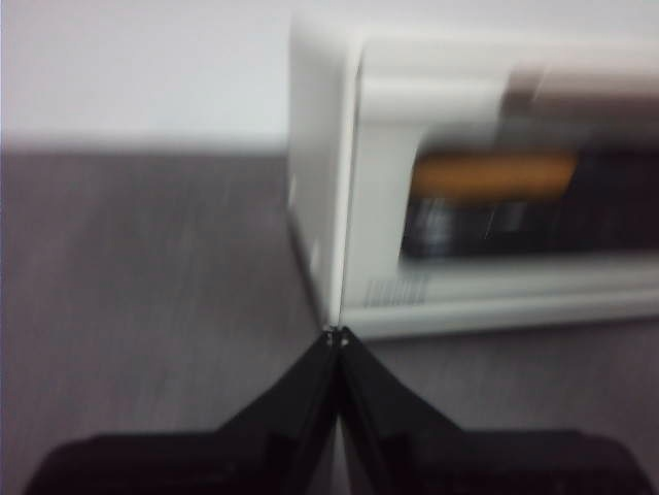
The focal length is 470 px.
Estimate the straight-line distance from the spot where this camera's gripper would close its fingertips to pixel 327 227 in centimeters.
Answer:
15.2

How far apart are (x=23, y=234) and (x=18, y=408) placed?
23.6cm

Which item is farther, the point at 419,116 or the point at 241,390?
the point at 241,390

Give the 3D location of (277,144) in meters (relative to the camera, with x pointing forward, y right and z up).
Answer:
(0.736, -0.094, 0.162)

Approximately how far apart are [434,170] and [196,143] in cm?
54.4

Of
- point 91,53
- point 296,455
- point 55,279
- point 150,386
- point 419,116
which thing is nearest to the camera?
point 296,455

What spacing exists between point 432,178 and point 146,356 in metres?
0.215

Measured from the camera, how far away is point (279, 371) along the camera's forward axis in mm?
301

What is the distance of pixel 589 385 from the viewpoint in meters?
0.311

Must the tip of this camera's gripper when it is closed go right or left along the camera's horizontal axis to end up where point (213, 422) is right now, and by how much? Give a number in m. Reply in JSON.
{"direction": "left", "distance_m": 0.071}

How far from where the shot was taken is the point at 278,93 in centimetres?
70.0

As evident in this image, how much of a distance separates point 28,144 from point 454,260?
2.151ft

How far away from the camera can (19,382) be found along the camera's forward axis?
0.926 feet

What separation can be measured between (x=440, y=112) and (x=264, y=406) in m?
0.188

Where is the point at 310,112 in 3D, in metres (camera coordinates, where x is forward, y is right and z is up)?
(0.300, -0.017, 0.087)

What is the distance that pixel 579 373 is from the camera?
31.9 cm

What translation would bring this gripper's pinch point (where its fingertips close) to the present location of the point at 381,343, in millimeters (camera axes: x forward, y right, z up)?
(207, 30, -38)

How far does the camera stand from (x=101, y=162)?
64.1cm

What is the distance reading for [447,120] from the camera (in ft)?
0.781

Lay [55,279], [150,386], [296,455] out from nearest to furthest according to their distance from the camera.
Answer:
1. [296,455]
2. [150,386]
3. [55,279]

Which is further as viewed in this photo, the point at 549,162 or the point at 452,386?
the point at 452,386

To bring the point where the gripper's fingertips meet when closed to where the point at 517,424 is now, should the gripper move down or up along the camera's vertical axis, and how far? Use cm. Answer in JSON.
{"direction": "down", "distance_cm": 7.4}

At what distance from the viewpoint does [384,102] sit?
225 millimetres

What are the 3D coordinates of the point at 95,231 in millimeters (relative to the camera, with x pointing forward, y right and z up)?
(455, -234, 16)

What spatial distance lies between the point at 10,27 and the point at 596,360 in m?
0.752

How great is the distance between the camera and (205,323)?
1.123 ft
